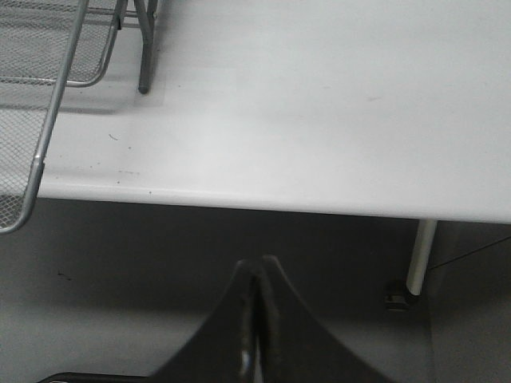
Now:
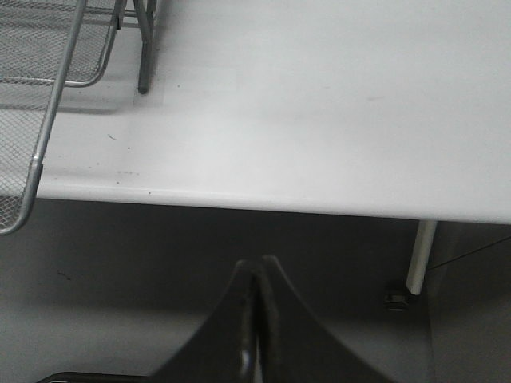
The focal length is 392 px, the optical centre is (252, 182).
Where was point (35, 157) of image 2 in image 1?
[36, 156]
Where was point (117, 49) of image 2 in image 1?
[118, 50]
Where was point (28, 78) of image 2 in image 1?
[29, 78]
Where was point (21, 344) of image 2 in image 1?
[22, 344]
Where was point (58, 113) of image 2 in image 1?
[59, 113]
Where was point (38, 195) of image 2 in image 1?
[39, 195]
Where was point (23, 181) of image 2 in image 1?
[25, 180]
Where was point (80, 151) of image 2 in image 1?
[81, 150]
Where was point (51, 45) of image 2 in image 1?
[52, 45]
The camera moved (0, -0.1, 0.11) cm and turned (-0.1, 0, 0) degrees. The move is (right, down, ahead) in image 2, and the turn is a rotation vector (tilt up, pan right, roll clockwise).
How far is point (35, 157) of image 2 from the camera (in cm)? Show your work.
Match in image 1: (36, 156)
Lens distortion: small
Corrected for the turn = (36, 156) rotated by (0.1, 0, 0) degrees = (36, 155)
Disparity in y = 155 - 157 = -2 px, too small to triangulate
Depth by eye ≈ 25.0 cm
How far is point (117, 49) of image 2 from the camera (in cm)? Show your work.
Match in image 1: (118, 50)
Lens distortion: small
Corrected for the turn = (118, 50) rotated by (0.1, 0, 0) degrees = (118, 49)
Disparity in x = 118 - 117 = 1 px, too small to triangulate
Depth by eye ≈ 43.4 cm
